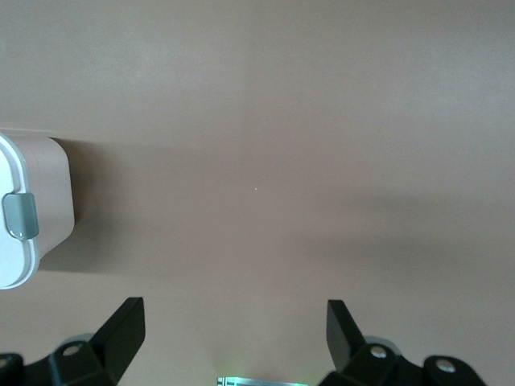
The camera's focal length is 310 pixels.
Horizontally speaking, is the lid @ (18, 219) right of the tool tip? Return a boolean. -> False
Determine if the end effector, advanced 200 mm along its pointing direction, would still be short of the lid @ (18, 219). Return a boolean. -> True
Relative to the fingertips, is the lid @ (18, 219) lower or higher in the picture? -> Higher
